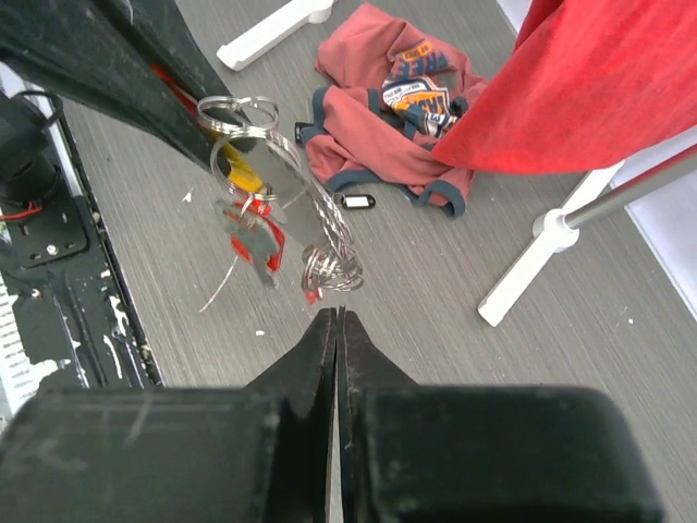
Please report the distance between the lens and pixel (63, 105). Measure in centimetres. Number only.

52.5

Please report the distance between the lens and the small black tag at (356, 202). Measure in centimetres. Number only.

56.1

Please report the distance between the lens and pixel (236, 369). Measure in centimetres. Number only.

47.6

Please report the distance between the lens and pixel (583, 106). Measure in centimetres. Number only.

38.8

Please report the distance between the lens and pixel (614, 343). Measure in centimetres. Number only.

58.5

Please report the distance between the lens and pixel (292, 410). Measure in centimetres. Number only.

4.2

